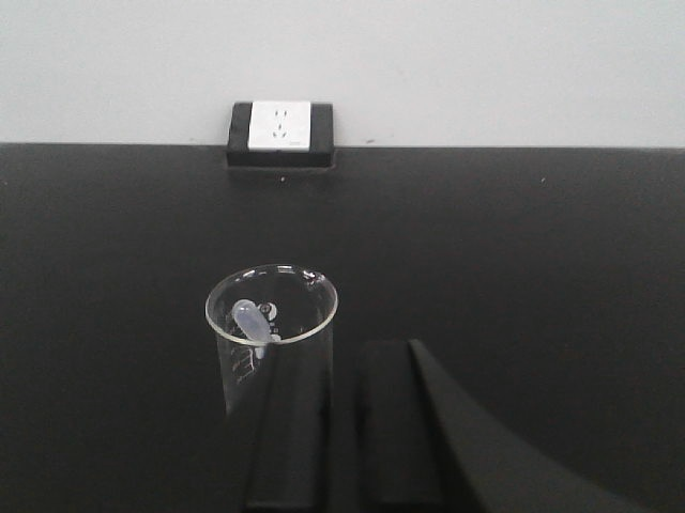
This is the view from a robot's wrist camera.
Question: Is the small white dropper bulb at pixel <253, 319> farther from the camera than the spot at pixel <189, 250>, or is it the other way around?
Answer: the spot at pixel <189, 250>

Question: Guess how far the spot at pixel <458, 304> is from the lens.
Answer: 0.463 m

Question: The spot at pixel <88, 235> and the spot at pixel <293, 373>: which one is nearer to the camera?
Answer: the spot at pixel <293, 373>

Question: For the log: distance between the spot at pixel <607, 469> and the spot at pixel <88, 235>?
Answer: 0.519 m

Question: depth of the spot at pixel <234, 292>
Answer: 0.328 m

